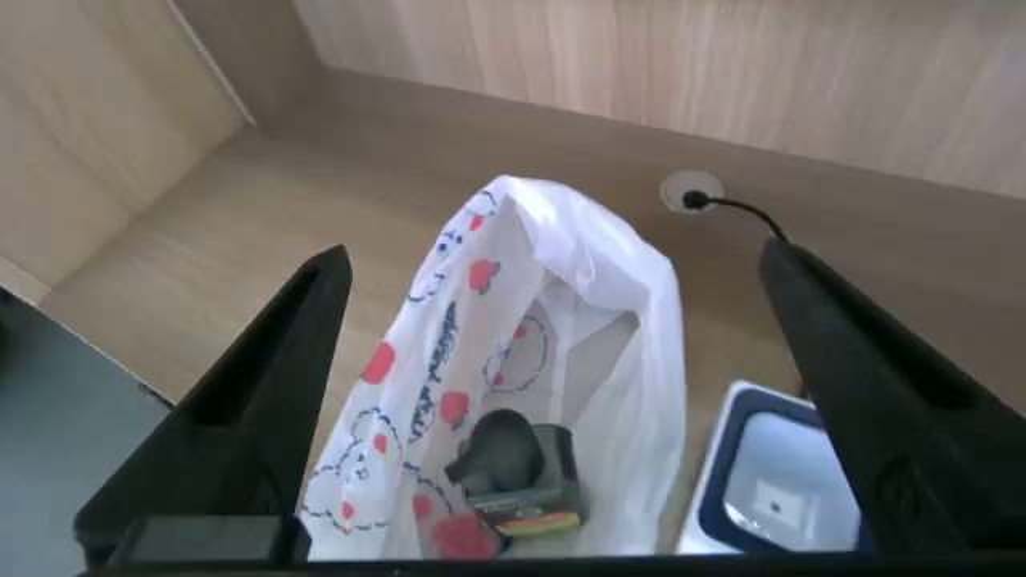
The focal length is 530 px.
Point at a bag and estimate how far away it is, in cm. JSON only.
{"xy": [536, 330], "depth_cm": 42.6}
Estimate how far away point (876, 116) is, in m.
0.442
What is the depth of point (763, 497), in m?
0.278
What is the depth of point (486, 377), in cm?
40.4
